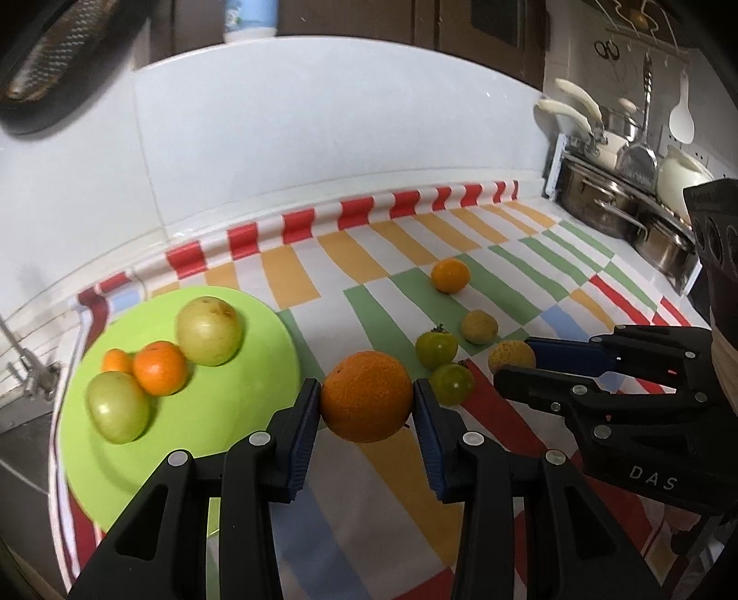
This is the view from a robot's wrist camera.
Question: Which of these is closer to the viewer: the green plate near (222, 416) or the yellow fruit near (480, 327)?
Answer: The green plate.

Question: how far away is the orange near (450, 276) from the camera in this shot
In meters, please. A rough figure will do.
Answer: ~0.25 meters.

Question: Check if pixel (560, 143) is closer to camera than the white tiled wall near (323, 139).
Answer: No.

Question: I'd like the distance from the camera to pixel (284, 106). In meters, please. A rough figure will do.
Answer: ~0.23 meters.

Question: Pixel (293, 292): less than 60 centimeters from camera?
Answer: Yes.

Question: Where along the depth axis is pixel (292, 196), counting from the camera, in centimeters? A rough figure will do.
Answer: ~31 centimeters.

